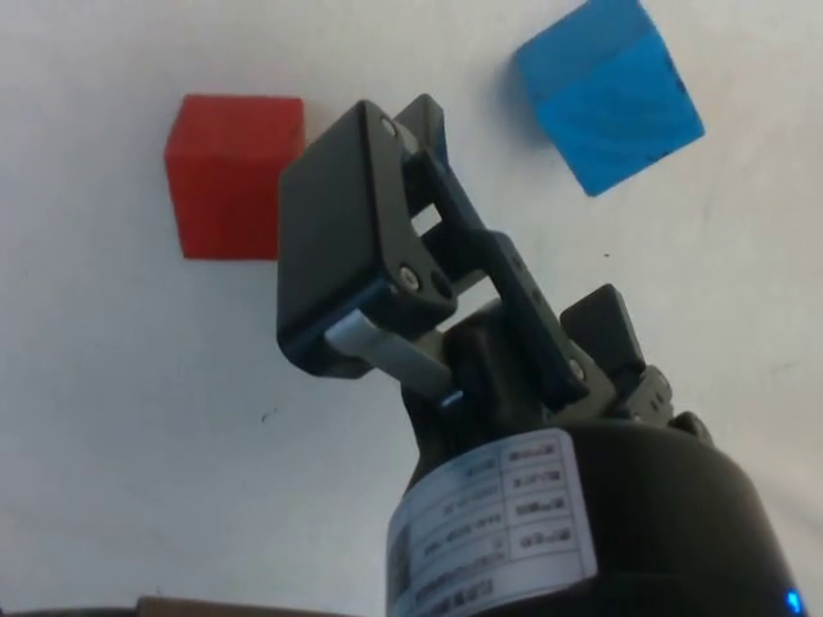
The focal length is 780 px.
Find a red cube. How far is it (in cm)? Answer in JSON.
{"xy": [233, 144], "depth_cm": 30.0}
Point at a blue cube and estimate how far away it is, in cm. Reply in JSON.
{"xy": [610, 99], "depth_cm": 28.3}
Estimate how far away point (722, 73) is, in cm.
33.4
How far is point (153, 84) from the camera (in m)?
0.326
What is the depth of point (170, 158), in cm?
29.2
